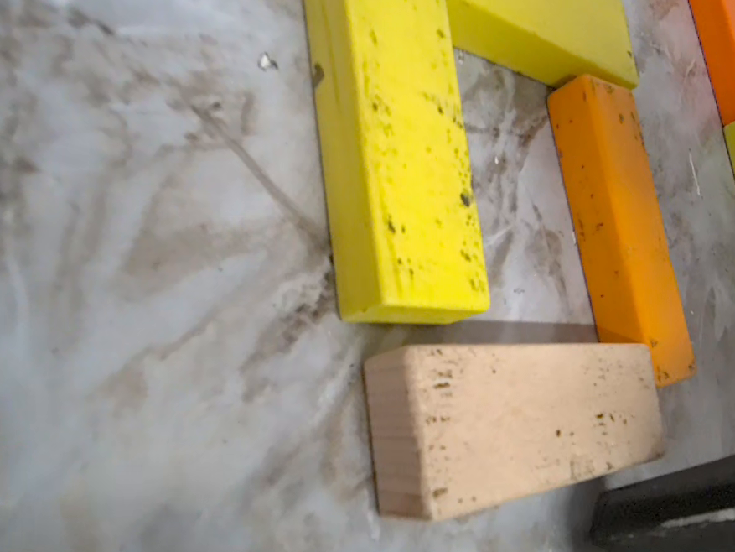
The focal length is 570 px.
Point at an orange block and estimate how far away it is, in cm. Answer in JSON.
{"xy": [620, 221], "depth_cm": 16.2}
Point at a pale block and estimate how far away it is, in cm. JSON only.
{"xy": [511, 422], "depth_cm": 11.3}
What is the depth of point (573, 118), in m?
0.169
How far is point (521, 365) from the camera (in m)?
0.119
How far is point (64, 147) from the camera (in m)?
0.083
